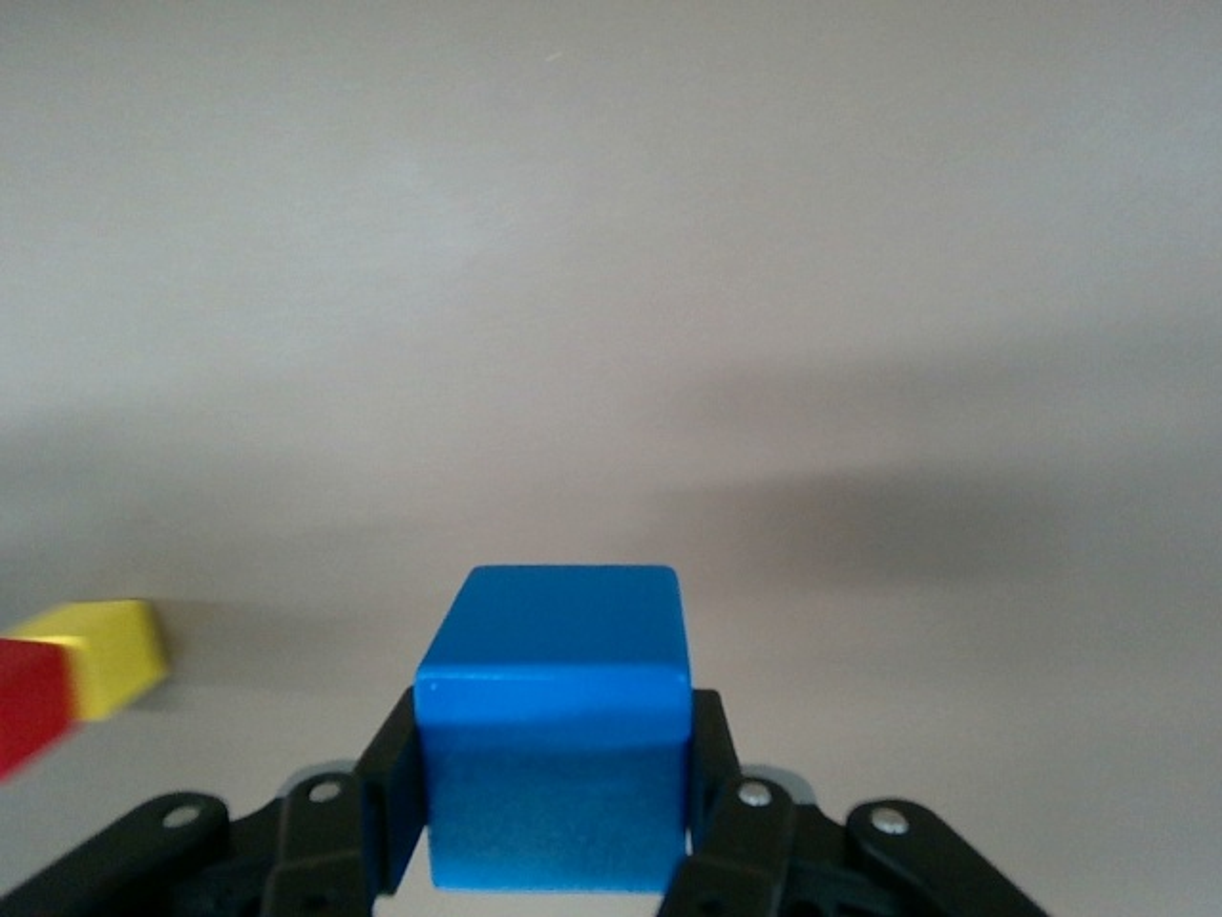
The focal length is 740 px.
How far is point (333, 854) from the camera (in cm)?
10.0
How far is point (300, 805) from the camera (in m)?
0.112
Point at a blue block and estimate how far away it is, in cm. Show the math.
Location: (554, 679)
Edge pixels: (421, 728), (690, 728)
Size in pixels = 690 - 421 = 269 px
True size ≈ 4.8 cm
Depth = focal length * true size / size in pixels = 740 * 4.8 / 269 = 13.2 cm
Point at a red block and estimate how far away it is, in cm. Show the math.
Location: (35, 682)
Edge pixels: (37, 642), (37, 753)
Size in pixels = 753 - 642 = 111 px
True size ≈ 5.3 cm
Depth = focal length * true size / size in pixels = 740 * 5.3 / 111 = 35.3 cm
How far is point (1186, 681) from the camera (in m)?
0.375
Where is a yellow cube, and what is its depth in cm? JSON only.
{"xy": [111, 639], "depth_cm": 39.8}
